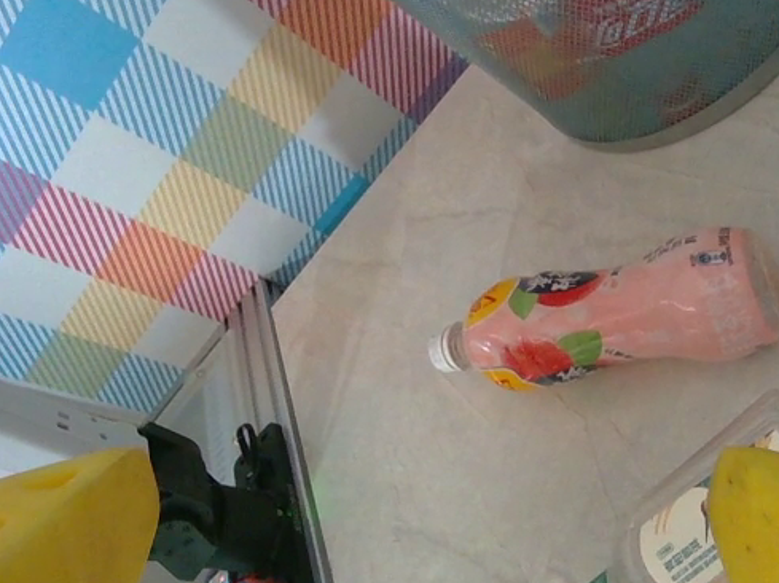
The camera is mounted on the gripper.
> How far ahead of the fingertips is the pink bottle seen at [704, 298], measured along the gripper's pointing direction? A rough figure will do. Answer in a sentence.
Along the gripper's pointing direction, the pink bottle seen at [704, 298] lies ahead of the fingertips by 18 cm.
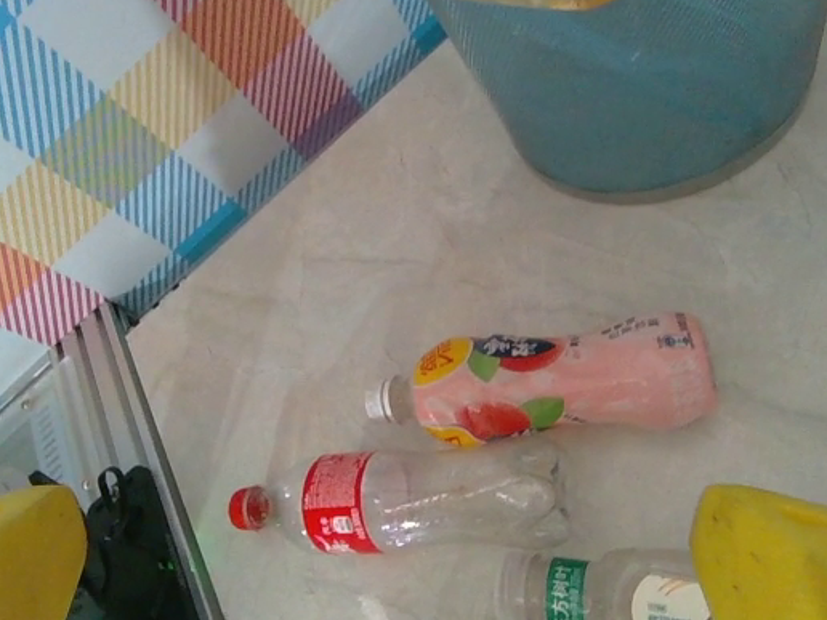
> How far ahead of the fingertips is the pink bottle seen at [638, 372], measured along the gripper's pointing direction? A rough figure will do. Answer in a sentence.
Along the gripper's pointing direction, the pink bottle seen at [638, 372] lies ahead of the fingertips by 21 cm.
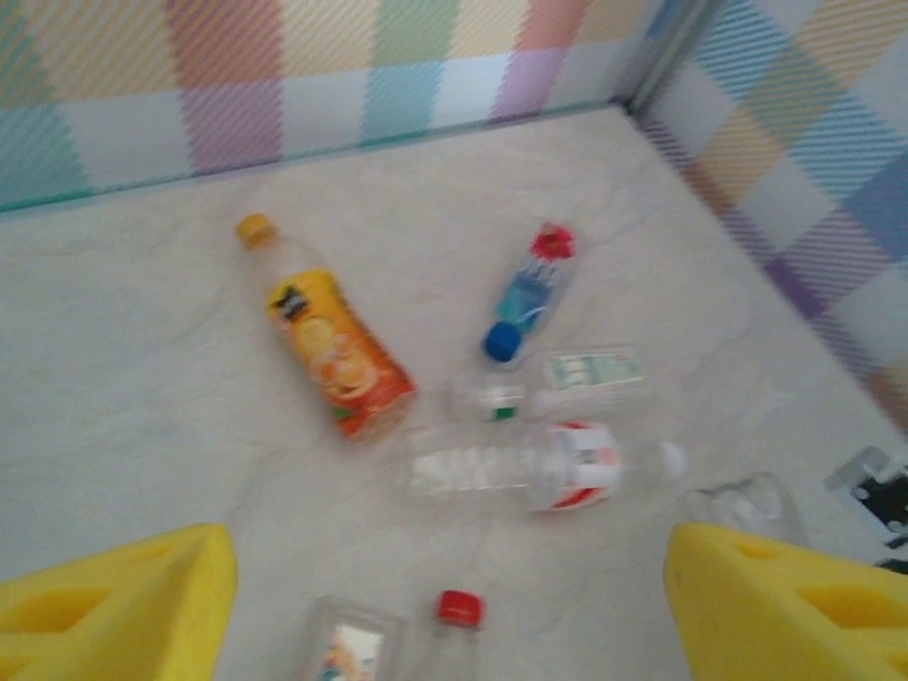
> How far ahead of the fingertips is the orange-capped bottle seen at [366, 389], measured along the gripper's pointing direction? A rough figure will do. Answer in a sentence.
Along the gripper's pointing direction, the orange-capped bottle seen at [366, 389] lies ahead of the fingertips by 27 cm.
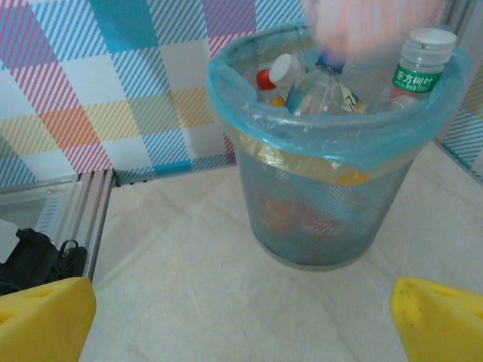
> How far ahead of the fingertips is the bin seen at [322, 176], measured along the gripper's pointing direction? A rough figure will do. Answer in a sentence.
Along the gripper's pointing direction, the bin seen at [322, 176] lies ahead of the fingertips by 18 cm.
